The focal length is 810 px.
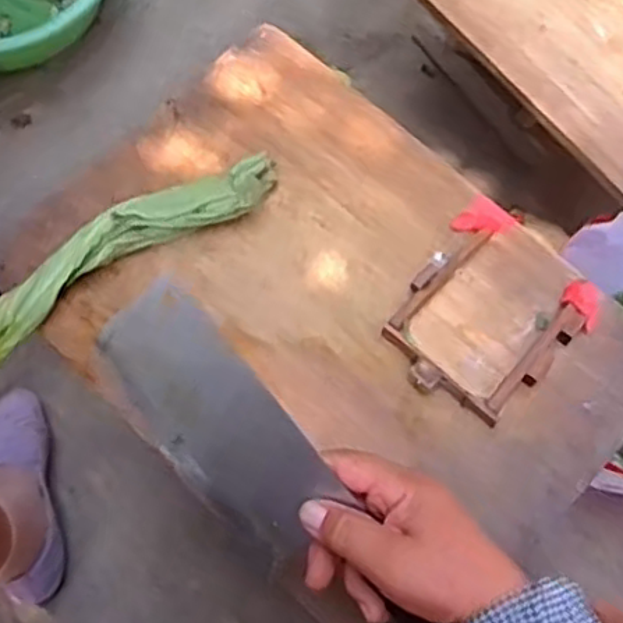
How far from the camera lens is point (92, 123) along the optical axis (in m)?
1.147

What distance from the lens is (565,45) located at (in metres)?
0.904

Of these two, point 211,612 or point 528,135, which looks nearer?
point 211,612

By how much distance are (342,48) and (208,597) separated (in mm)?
814

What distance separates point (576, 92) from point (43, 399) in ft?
2.439

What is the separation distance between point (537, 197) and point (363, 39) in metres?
0.366

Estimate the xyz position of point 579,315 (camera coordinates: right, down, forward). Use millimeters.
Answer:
(206, 3, 625)

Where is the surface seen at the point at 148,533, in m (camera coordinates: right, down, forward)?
(-0.200, 0.272, 0.988)

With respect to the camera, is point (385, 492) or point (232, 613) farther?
point (232, 613)

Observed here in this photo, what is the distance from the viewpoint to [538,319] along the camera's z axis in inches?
25.14

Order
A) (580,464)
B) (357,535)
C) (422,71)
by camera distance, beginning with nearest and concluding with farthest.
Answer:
(357,535) < (580,464) < (422,71)

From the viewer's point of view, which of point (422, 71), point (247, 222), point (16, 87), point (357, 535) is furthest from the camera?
point (422, 71)

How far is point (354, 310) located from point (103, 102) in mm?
675

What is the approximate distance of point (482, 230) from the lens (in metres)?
0.663

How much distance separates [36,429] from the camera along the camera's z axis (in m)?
0.988

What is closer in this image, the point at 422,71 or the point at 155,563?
the point at 155,563

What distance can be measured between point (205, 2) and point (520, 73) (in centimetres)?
53.3

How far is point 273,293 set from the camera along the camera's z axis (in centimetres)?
65.4

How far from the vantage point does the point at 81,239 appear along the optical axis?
647 millimetres

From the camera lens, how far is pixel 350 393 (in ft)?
2.033

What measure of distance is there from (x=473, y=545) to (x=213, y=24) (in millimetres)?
941

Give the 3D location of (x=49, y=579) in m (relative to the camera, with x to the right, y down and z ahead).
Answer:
(-0.305, 0.311, 0.936)

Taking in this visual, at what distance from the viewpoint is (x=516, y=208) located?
1.156m
